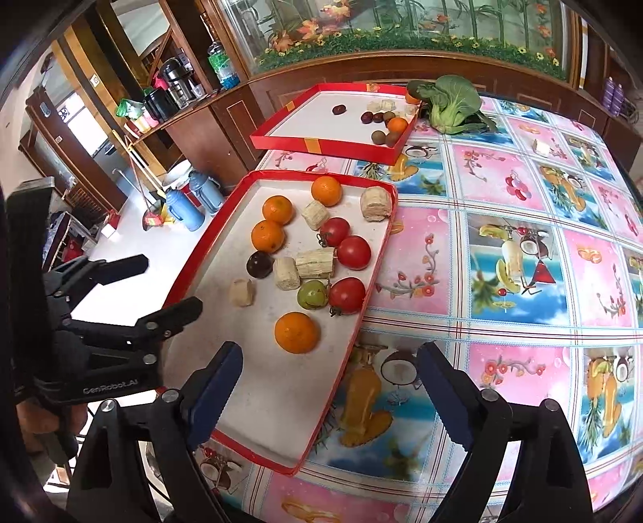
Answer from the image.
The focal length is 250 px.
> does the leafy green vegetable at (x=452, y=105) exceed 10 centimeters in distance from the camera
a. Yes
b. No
a. Yes
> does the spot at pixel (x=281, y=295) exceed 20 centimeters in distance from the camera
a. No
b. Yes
b. Yes
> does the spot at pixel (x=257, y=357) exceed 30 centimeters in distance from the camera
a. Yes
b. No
b. No
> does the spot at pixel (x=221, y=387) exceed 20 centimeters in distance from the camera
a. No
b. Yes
a. No
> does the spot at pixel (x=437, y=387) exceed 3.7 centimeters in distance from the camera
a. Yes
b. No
a. Yes
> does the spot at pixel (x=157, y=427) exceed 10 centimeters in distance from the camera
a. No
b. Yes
a. No
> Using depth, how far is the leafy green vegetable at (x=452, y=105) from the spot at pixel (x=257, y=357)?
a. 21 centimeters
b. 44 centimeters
b. 44 centimeters
